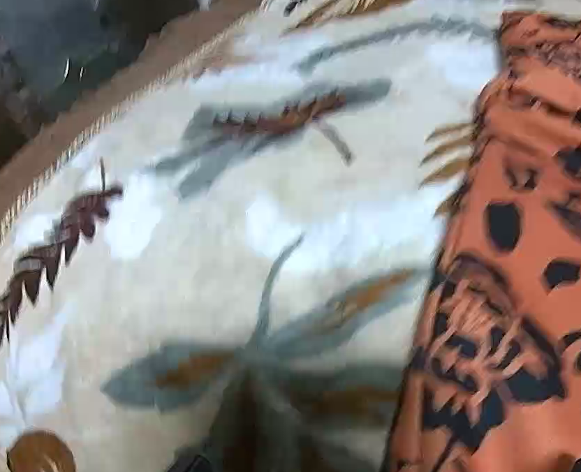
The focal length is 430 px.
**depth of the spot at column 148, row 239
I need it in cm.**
About 23.1cm

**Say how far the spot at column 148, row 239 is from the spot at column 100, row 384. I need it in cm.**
About 8.2cm

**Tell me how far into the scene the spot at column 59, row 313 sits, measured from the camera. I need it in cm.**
About 22.3cm

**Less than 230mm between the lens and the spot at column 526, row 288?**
Yes

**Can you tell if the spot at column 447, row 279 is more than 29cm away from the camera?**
No

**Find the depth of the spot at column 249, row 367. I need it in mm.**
About 160mm

